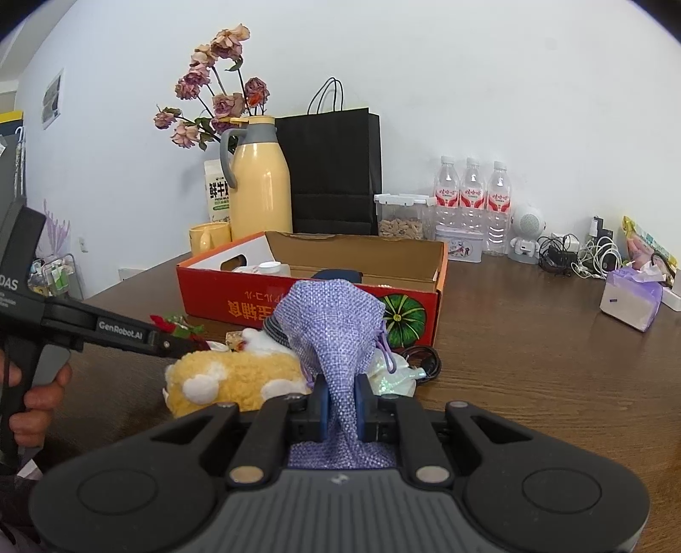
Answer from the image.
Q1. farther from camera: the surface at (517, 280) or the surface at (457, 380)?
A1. the surface at (517, 280)

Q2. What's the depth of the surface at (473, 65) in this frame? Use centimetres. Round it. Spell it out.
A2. fifty-five centimetres

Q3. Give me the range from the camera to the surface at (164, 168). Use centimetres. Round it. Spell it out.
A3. ninety-five centimetres

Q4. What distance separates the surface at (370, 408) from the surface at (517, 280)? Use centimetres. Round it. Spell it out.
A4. fifty-four centimetres

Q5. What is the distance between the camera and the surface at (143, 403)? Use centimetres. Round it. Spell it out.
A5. twenty-four centimetres

